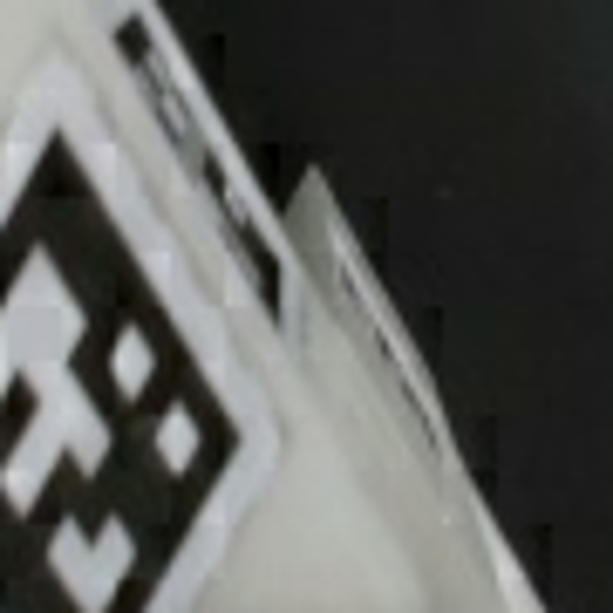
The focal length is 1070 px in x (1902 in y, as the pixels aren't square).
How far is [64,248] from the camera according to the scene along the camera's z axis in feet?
0.340

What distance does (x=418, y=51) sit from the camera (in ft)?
0.593

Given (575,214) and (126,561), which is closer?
(126,561)

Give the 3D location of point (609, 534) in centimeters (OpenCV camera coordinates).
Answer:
(5.4, 2.3, 19.1)

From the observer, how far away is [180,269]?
0.340 ft

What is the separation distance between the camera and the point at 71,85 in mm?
102

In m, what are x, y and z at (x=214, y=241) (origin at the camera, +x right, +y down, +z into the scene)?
(-0.009, -0.003, 0.103)

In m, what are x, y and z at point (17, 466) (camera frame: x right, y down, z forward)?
(-0.029, 0.009, 0.105)

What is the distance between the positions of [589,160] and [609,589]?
0.044 m

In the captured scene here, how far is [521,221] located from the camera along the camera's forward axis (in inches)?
7.26

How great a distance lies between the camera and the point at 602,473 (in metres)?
0.190

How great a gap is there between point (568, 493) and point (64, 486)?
110 mm

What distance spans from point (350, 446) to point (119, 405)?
23mm

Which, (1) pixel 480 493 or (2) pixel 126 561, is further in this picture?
(1) pixel 480 493

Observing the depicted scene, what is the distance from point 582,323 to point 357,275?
0.043 m

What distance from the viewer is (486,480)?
18.9 centimetres

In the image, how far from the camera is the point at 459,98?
182 mm

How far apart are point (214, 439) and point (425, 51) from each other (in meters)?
0.087

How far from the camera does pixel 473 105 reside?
182 millimetres
